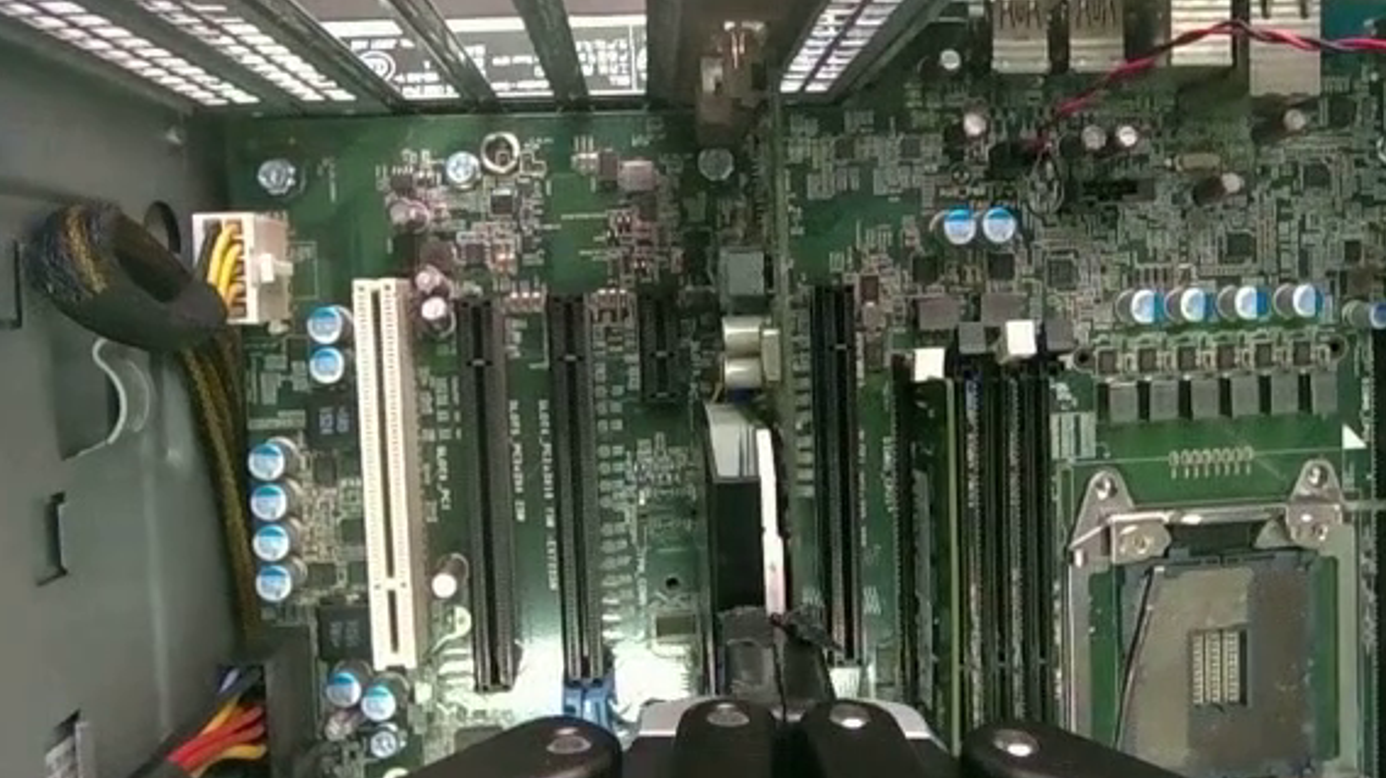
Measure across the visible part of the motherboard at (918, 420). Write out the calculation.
Physical size ≈ 27.5 cm
Endpoints: (251, 392), (1375, 440)
Apparent size = √((1375 - 251)² + (440 - 392)²) = 1125 px
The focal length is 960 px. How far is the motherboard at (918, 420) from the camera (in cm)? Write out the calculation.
Distance from the camera = focal length · physical size / apparent size = 960 · 27.5 / 1125 = 23.5 cm
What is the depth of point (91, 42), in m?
0.154
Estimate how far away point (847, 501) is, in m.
0.228
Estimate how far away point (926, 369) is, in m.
0.212
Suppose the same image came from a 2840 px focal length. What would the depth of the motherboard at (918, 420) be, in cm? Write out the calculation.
Distance from the camera = focal length · physical size / apparent size = 2840 · 27.5 / 1125 = 69.4 cm
